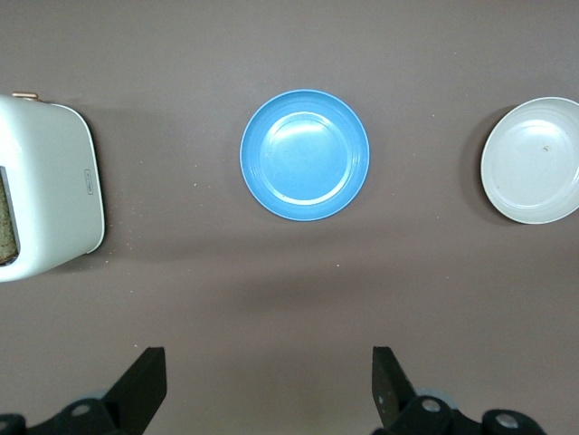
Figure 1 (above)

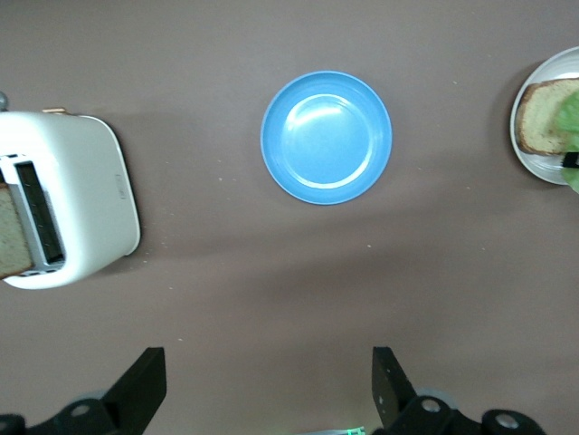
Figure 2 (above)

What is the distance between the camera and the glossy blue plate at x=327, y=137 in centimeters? 55 cm.
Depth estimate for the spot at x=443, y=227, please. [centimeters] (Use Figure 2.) 58 cm.
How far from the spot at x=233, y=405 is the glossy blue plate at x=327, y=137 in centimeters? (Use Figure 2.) 53 cm.
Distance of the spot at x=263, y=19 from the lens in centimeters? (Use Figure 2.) 52 cm.
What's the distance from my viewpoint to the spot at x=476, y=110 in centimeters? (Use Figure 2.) 54 cm.
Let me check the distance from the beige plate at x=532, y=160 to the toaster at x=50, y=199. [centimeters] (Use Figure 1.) 71 cm.
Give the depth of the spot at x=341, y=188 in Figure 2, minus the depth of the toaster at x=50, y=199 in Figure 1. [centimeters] 13 cm.
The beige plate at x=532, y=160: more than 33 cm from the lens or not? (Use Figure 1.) Yes.
